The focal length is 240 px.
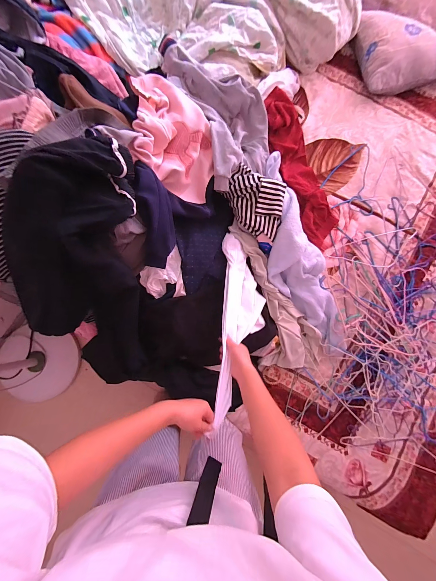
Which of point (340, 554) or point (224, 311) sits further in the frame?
point (224, 311)

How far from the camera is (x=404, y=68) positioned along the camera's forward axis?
1080mm

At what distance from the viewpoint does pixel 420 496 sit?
0.831m

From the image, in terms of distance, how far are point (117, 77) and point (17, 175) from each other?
72.0 centimetres

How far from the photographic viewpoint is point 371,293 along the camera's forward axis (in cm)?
92.0

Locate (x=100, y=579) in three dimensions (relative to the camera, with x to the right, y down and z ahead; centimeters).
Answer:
(-10.4, 25.5, 21.1)

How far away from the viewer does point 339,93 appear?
3.454 feet

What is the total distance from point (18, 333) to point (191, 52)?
1589mm

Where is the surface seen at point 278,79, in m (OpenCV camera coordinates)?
(0.232, -0.814, 0.920)

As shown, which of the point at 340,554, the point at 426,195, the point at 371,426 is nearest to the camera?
the point at 340,554

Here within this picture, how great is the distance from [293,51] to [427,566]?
2.535 metres

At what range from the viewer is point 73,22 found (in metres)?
0.852

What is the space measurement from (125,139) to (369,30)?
1.208 metres

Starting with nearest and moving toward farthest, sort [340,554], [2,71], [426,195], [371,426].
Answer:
[340,554], [2,71], [371,426], [426,195]

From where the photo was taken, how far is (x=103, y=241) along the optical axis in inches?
21.01

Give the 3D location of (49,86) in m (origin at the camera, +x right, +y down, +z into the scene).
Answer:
(-0.514, -0.621, 0.727)

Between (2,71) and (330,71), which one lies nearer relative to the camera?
(2,71)

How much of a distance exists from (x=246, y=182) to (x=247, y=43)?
607 millimetres

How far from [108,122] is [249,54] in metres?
0.643

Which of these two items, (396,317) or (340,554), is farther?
(396,317)

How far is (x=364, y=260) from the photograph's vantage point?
94.8cm

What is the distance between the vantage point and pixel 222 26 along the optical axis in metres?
0.899

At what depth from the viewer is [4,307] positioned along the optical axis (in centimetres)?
116.1
